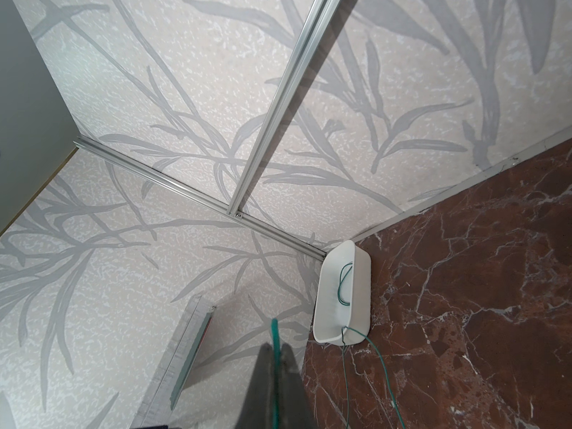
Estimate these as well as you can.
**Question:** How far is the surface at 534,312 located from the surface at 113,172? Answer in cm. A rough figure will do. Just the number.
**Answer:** 105

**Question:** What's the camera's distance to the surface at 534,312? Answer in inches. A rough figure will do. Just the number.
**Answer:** 13

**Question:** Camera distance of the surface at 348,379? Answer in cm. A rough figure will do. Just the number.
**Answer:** 56

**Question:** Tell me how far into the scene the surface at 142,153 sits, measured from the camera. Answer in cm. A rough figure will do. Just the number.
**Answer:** 77

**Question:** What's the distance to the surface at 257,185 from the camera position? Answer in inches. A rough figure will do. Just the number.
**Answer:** 29

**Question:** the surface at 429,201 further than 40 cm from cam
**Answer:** yes

